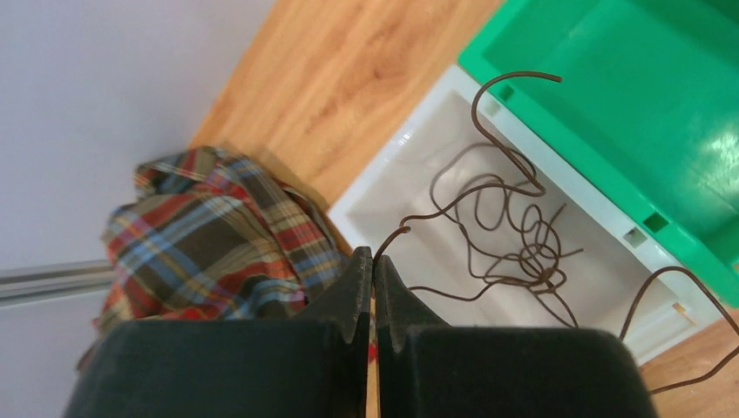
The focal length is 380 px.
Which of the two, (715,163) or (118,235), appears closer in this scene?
(715,163)

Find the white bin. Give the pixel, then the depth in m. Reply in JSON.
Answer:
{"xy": [383, 209], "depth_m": 0.275}

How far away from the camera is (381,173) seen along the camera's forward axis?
0.230 metres

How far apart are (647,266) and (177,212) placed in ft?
1.051

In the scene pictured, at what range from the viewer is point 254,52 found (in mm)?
392

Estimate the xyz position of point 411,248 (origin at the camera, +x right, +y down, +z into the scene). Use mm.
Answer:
(26, 27, 281)

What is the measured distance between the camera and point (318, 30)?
350 mm

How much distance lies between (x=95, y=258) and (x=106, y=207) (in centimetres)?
9.9

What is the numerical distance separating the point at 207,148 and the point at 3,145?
16.6cm

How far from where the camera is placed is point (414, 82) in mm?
301

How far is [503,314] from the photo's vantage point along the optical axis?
0.265m

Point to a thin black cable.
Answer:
[515, 235]

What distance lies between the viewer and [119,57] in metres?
0.329

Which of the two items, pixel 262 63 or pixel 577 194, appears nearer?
pixel 577 194

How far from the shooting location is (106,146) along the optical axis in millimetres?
387

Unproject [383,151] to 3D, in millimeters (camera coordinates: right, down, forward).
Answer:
(5, -37, 227)

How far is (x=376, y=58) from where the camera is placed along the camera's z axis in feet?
1.044

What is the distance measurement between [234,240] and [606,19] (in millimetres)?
297

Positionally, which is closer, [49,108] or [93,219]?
[49,108]
